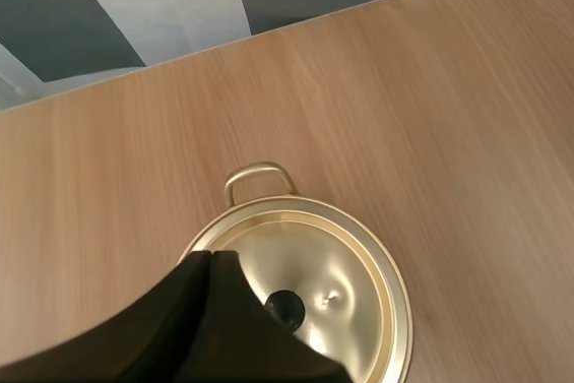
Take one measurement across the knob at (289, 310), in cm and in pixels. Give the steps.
Real size: about 2.6 cm
Opposite edges: (272, 293), (302, 323)
Apparent size = sqrt((302 - 272)^2 + (323 - 293)^2) = 42 px
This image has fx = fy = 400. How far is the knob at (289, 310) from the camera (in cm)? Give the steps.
Distance = focal length * real size / apparent size = 400 * 2.6 / 42 = 24.8 cm
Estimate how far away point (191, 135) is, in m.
0.417
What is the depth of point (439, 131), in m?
0.376
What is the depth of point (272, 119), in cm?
40.9
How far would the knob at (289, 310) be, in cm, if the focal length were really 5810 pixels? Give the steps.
Distance = focal length * real size / apparent size = 5810 * 2.6 / 42 = 359.7 cm
